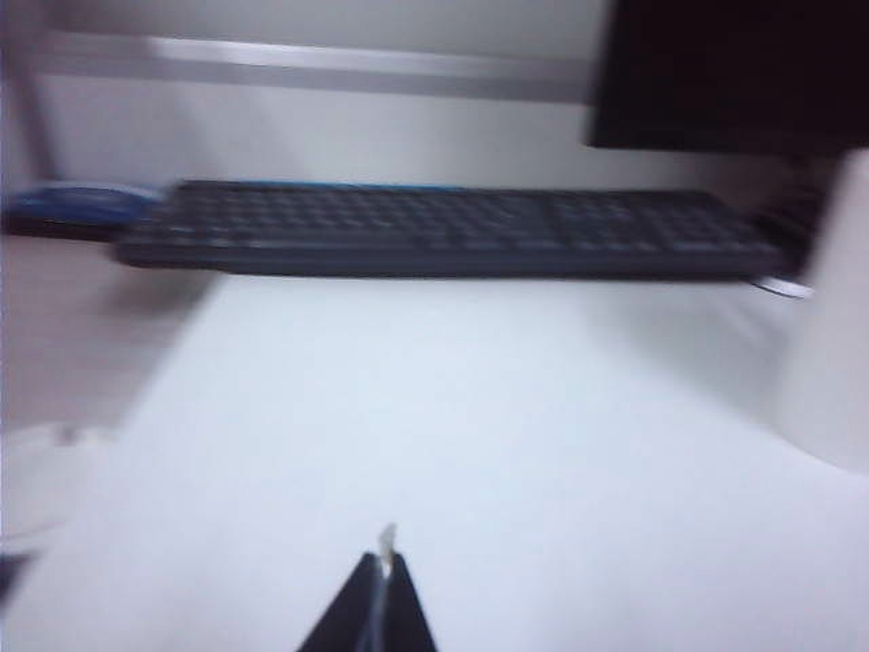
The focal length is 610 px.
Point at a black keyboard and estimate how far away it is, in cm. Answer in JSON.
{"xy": [448, 230], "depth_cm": 42.4}
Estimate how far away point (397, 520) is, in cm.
23.6
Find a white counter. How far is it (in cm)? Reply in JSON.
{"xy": [448, 421], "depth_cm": 28.8}
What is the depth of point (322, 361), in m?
0.32
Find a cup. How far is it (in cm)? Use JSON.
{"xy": [828, 355], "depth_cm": 26.2}
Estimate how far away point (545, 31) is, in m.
0.55
